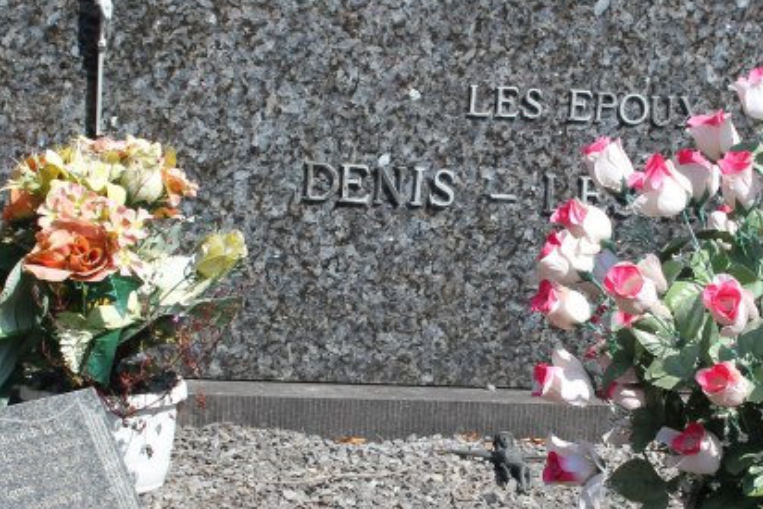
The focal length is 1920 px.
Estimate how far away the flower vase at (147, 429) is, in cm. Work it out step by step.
Edges: (147, 392), (147, 494)
Physical span ≈ 21.6 cm
Span in pixels = 494 - 392 = 102 px
Distance = focal length × physical span / span in pixels = 1920 × 21.6 / 102 = 406.6 cm
